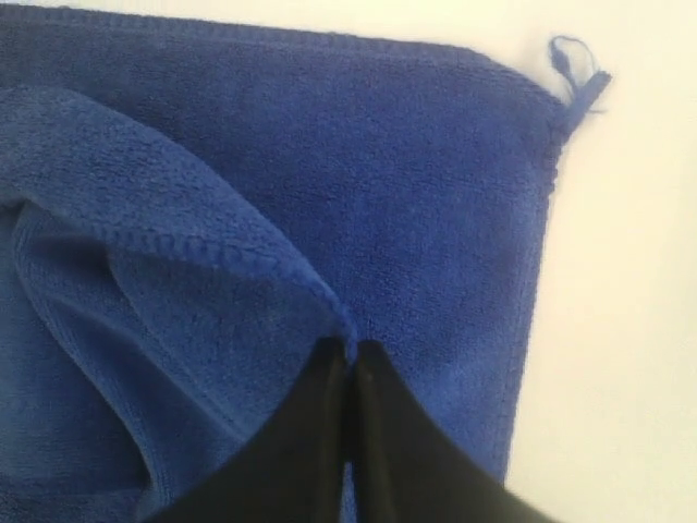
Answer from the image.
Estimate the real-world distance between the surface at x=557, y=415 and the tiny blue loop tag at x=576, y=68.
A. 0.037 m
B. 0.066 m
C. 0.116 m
C.

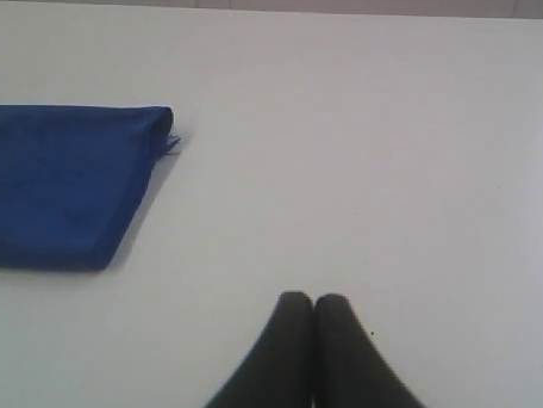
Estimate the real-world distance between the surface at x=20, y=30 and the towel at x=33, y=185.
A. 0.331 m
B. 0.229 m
A.

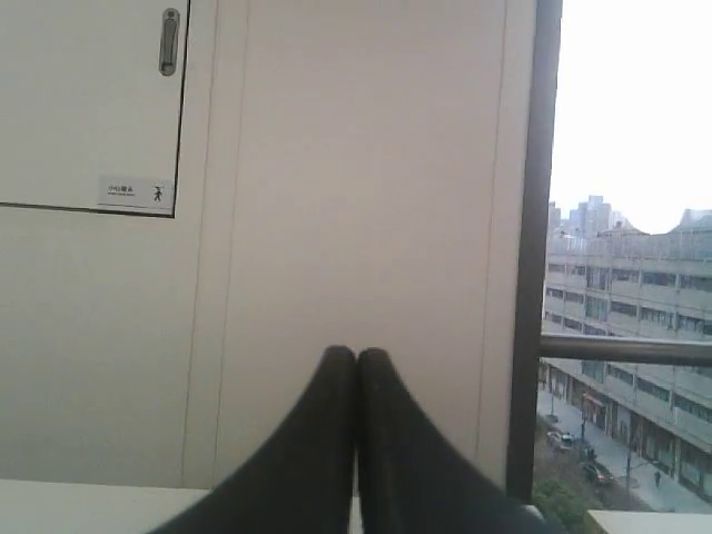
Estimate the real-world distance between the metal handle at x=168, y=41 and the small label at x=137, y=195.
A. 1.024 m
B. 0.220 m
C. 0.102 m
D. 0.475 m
B.

